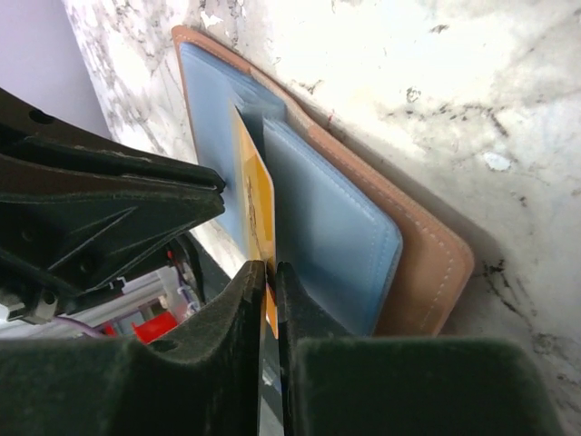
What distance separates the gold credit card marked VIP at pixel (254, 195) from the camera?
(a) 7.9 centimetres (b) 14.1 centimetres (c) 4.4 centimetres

(b)

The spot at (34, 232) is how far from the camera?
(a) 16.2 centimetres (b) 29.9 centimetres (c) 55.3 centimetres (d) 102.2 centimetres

(a)

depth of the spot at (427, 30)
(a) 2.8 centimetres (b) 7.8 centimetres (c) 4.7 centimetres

(b)

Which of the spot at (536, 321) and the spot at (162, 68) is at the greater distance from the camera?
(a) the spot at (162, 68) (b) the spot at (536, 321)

(a)

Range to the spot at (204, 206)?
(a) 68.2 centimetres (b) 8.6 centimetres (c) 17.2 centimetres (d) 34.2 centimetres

(c)

